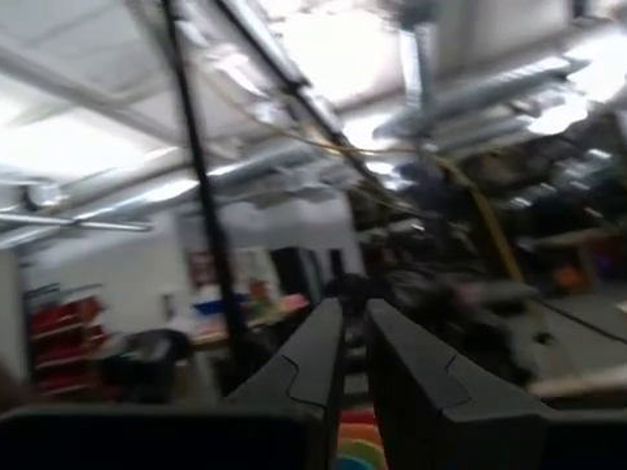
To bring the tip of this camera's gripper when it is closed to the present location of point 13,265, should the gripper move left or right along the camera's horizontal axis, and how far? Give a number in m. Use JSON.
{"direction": "left", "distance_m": 1.728}

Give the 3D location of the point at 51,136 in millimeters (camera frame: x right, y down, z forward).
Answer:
(-2207, -831, 3532)

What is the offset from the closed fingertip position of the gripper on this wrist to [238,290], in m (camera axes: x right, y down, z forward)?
(-0.162, 0.093, 0.741)

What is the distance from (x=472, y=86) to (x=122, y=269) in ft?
14.204

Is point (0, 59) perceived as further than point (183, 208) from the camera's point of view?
No

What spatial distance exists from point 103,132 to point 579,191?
5.254 m

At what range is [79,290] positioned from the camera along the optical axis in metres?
4.764

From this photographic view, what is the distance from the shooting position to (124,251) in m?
4.905

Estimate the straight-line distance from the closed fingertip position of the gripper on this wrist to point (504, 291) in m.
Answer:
1.260

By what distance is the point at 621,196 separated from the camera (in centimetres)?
486.6

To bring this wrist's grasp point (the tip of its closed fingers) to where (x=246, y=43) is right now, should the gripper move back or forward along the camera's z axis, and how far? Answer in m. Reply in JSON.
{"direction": "forward", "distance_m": 1.870}

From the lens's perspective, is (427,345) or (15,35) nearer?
(427,345)

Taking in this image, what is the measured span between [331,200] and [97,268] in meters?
2.893

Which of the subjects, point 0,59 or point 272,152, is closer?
point 0,59

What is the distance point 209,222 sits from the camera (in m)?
0.843

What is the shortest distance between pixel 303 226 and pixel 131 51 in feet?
9.768

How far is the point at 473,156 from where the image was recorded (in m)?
5.431

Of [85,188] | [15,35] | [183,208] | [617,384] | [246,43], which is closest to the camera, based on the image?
[617,384]

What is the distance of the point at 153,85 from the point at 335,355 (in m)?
3.520

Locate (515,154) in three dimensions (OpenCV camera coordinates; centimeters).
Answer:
(255.9, -101.8, 532.7)

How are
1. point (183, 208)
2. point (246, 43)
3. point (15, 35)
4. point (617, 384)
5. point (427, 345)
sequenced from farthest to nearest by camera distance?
point (183, 208), point (15, 35), point (246, 43), point (617, 384), point (427, 345)

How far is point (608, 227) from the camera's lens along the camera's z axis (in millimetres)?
4931

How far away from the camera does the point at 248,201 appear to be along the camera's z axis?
538.8cm

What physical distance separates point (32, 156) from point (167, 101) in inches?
54.45

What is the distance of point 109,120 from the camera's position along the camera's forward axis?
3595 mm

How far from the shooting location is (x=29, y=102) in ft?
9.940

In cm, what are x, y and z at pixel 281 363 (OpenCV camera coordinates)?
(-0.5, 2.1, 6.8)
